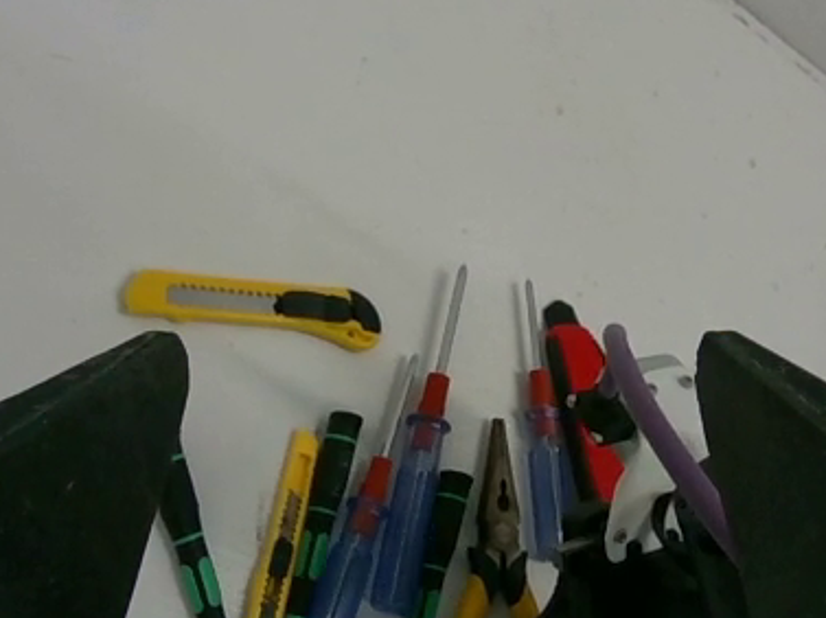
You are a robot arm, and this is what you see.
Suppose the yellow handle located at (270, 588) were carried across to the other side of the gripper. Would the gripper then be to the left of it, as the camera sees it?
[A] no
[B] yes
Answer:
B
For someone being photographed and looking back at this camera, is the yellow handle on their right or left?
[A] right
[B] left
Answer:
A
